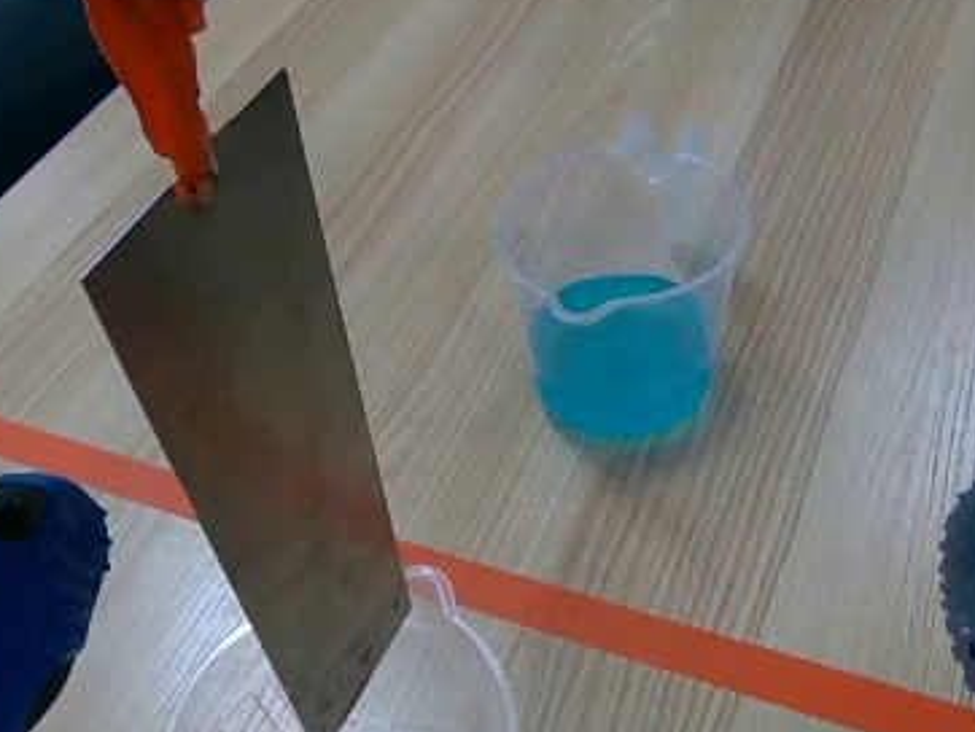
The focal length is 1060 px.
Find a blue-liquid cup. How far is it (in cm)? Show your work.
Location: (623, 240)
Endpoints: (599, 151), (680, 425)
Apparent span = sqrt((680 - 599)**2 + (425 - 151)**2) = 286 px
Actual span ~ 11.4 cm
Depth = focal length * actual span / apparent span = 1060 * 11.4 / 286 = 42.3 cm
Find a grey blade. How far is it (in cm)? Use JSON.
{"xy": [214, 300], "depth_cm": 14.1}
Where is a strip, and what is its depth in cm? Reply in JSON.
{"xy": [892, 711], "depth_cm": 34.3}
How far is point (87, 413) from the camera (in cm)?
49.3
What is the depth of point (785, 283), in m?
0.48
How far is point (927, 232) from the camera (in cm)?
48.2
